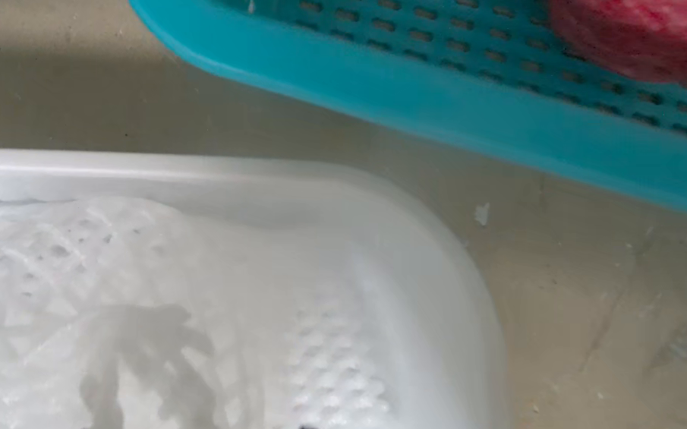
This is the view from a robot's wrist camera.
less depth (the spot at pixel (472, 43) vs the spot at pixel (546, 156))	the spot at pixel (546, 156)
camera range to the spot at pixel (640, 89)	243 millimeters
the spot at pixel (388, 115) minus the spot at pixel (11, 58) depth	-73 millimeters
